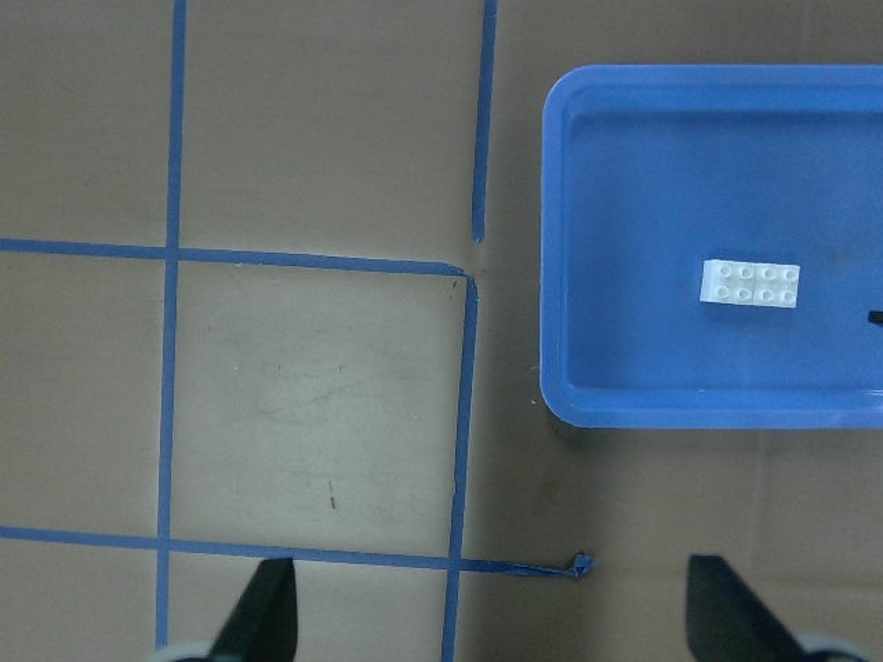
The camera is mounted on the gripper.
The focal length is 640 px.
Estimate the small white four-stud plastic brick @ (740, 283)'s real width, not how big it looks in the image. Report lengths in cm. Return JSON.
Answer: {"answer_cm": 3.1}
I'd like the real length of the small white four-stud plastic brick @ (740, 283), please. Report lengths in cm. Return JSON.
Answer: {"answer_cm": 6.9}
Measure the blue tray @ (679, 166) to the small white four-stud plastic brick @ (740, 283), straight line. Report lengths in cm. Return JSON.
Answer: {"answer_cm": 10.1}
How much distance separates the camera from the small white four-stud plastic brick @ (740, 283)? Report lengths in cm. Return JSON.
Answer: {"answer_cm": 48.0}
